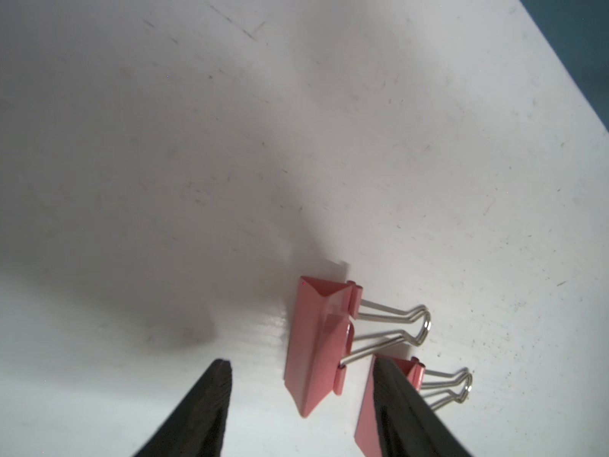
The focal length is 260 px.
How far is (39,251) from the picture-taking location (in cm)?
8.2

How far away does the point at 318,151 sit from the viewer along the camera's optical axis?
0.10 meters

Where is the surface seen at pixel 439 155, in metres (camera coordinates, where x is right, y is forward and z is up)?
(0.066, 0.125, 0.033)

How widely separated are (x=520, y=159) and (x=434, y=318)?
9.7cm

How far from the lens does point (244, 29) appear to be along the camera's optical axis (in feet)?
0.29

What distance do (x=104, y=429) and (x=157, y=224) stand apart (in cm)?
7.9

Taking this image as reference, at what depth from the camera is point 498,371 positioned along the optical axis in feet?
0.59

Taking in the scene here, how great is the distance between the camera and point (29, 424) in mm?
93

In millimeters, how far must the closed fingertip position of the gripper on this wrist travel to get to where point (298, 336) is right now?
18

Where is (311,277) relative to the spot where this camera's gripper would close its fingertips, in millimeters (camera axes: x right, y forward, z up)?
(4, 20, 28)

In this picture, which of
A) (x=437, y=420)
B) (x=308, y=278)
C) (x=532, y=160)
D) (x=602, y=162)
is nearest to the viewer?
(x=437, y=420)

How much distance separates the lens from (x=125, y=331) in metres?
0.10

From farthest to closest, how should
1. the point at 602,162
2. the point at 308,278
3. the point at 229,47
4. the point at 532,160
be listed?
the point at 602,162, the point at 532,160, the point at 308,278, the point at 229,47

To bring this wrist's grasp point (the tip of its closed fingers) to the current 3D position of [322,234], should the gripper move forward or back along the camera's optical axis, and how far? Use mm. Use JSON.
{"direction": "forward", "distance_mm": 18}

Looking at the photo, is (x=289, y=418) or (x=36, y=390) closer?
(x=36, y=390)

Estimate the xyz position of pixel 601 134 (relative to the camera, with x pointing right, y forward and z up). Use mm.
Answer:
(189, 163, 56)

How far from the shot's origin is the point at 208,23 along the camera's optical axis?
3.31 inches

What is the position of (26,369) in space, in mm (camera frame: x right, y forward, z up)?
(-96, 88, -45)

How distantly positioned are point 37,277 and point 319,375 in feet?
0.35

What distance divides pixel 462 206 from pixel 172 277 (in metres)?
0.14

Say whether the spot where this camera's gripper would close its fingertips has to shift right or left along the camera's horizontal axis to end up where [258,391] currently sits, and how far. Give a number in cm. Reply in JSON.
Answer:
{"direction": "left", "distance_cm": 2.1}

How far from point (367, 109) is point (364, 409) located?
0.14 metres

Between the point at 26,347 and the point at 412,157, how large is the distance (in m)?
0.16

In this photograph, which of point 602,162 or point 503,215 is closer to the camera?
point 503,215

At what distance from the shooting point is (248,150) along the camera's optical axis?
9.7 centimetres

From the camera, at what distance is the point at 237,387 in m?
0.12

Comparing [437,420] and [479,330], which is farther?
[479,330]
